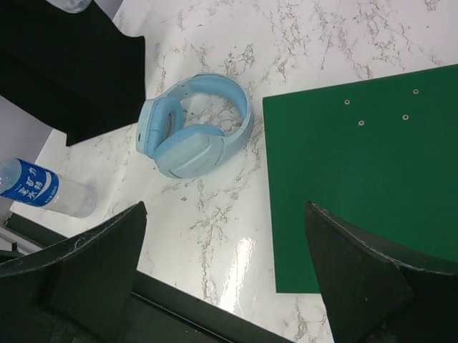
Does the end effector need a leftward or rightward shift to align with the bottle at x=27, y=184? Left
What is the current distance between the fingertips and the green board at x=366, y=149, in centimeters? About 29.2 cm
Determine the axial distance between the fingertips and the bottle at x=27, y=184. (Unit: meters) About 0.181 m
